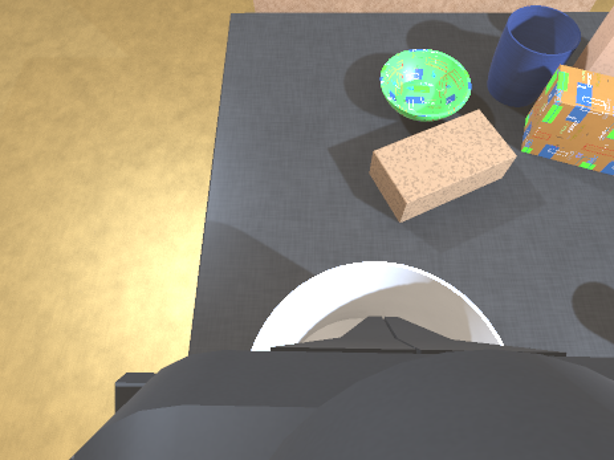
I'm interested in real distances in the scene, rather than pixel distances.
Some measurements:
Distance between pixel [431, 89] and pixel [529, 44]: 4.8in
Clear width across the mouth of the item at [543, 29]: 2.8in
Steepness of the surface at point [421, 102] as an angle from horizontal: 0°
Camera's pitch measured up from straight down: 25°
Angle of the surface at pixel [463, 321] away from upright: 1°
